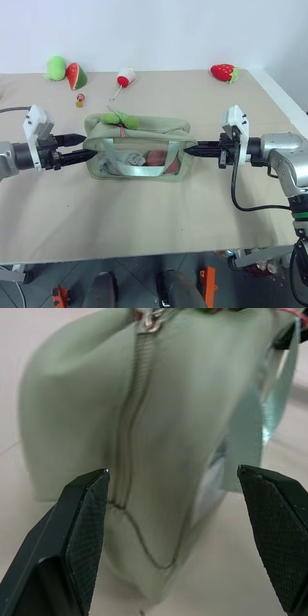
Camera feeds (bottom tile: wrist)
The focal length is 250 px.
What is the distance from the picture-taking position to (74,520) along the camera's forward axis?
0.065 meters

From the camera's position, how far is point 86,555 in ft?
0.227

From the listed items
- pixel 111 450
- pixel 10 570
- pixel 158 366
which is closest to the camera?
pixel 10 570

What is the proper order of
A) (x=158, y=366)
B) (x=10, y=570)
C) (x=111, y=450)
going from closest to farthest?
(x=10, y=570) → (x=158, y=366) → (x=111, y=450)

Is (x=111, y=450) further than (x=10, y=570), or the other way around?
(x=111, y=450)

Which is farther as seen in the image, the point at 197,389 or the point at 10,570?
the point at 197,389

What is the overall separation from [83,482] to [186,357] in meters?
0.053

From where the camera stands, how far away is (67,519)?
0.065 meters

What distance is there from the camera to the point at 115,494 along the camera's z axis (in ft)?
0.389

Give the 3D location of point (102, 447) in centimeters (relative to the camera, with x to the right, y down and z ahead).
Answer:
(-2.2, -0.6, 10.8)

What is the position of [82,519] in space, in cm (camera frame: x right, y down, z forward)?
(-1.9, 1.6, 6.8)

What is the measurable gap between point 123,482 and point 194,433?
41 millimetres

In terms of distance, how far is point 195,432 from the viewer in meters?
0.086

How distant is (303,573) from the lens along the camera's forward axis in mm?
61

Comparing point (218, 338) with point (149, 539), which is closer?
point (218, 338)

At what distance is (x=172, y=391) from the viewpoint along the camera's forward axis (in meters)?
0.084

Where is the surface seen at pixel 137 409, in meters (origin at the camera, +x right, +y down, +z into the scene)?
(-0.006, -0.019, 0.091)

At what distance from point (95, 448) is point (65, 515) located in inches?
1.90

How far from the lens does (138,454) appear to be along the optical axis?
0.097 meters

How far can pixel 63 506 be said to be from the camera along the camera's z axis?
70 millimetres

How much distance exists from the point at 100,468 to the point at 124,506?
2.5 centimetres
